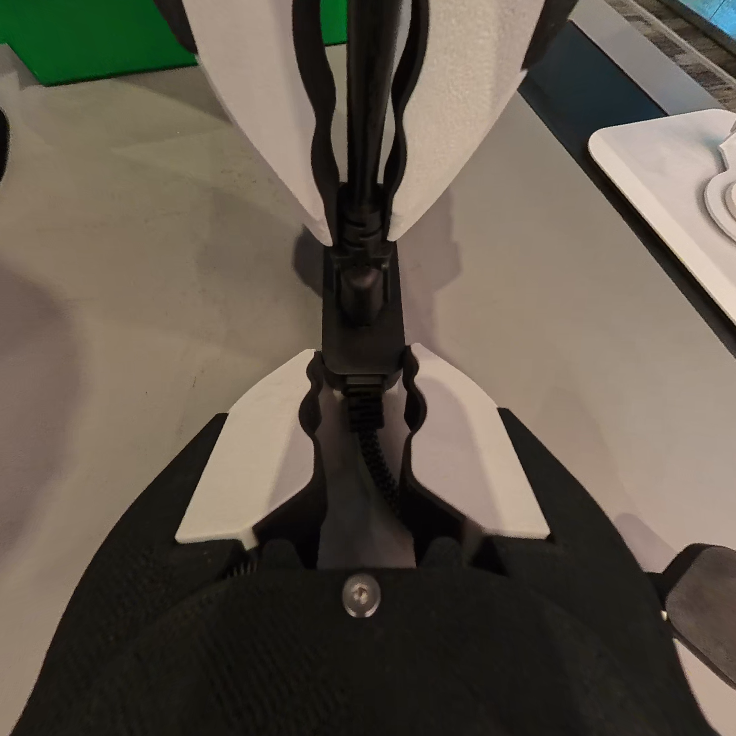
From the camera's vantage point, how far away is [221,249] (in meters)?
0.188

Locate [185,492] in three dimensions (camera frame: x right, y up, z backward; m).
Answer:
(-0.040, -0.027, -0.070)

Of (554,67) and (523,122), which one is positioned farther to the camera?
(554,67)

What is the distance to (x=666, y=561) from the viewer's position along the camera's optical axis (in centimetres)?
14.3

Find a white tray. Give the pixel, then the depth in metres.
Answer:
(656, 186), 0.235 metres

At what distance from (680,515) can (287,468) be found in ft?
0.612

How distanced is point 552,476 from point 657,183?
0.282 metres

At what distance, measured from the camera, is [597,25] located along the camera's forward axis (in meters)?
0.328

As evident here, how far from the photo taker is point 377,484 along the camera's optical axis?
0.142 meters

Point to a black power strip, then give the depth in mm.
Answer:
(362,331), 145 mm

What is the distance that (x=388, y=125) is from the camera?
245mm

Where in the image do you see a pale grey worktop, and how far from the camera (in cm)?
(148, 319), 16.8 cm

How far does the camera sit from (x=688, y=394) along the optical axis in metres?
0.176

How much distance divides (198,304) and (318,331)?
6.6 cm

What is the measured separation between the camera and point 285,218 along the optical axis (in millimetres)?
201

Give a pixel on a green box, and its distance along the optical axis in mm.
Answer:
(85, 31), 212 mm

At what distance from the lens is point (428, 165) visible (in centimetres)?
8.4

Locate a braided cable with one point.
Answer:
(377,456)

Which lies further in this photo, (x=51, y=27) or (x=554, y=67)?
(x=554, y=67)

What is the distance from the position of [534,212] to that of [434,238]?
76 mm

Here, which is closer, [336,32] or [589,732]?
[589,732]

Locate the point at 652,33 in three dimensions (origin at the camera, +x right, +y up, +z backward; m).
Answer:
(1.682, 1.987, -1.940)
